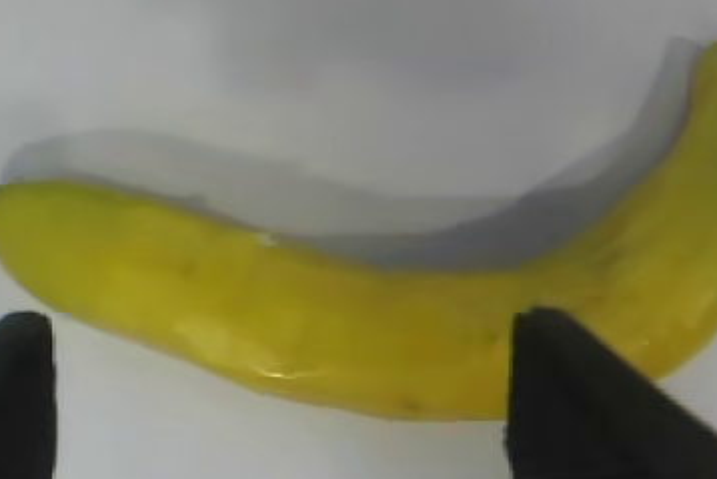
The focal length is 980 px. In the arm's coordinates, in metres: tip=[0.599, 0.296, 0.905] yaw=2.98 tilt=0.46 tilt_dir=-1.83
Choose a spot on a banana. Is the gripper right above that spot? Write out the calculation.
Banana: at (385, 313)
Going straight down, the gripper lands at: (255, 302)
Offset right in the image ≈ 0.029 m
Offset up in the image ≈ -0.003 m
Image right, in the arm's axes = (cos(yaw), sin(yaw)) = (cos(2.98), sin(2.98)) = (-0.987, 0.161)
Image up, in the arm's axes = (-sin(yaw), cos(yaw)) = (-0.161, -0.987)
Move = offset right · image right + offset up · image up = 0.029 · (-0.987, 0.161) + (-0.003) · (-0.161, -0.987) = (-0.028, 0.008) m
Goal = tip + move = (0.599, 0.296) + (-0.028, 0.008) = (0.571, 0.304) m
Distance to move = √((-0.028)² + 0.008²) = 0.029 m
Lined up (within 0.02 m)? 0.029 ≥ 0.02, so no
